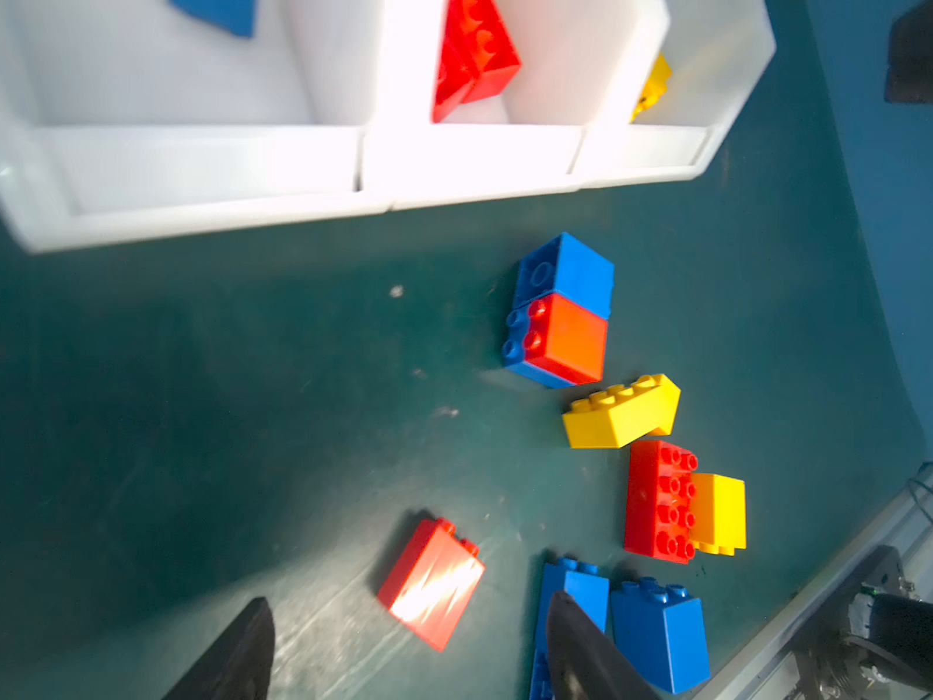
Is the red lego at (430,587)'s center x pixel coordinate less than the yellow lego at (620,414)'s?
(A) no
(B) yes
=> (B)
Suppose the yellow lego at (620,414) moved straight down the image without any sideways drift. Would it end up in the right half of the frame?
(A) yes
(B) no
=> (A)
If you crop this photo from the bottom edge upward, is the red lego at (430,587) the last of the two to be cut away, compared with the blue lego at (565,268)?
(A) yes
(B) no
=> (B)
